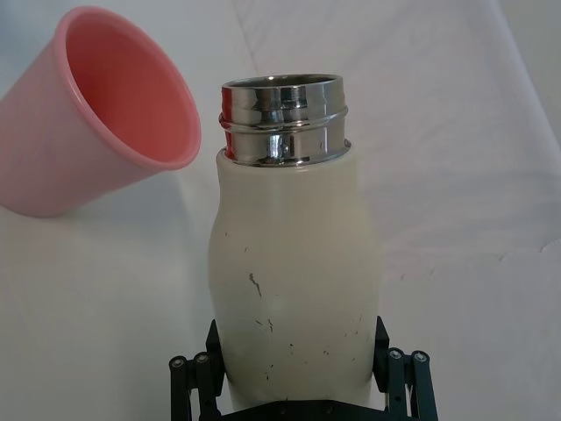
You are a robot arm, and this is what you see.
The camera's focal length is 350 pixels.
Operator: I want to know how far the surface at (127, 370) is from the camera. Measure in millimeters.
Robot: 179 millimeters.
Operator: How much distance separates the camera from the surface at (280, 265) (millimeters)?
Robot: 110 millimeters.
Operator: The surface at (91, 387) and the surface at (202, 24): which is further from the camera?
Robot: The surface at (202, 24).
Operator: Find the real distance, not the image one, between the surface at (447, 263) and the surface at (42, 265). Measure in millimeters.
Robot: 397 millimeters.
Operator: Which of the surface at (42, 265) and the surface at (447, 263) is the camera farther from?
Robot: The surface at (447, 263).
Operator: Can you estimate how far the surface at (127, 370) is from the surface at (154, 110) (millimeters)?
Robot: 134 millimeters.
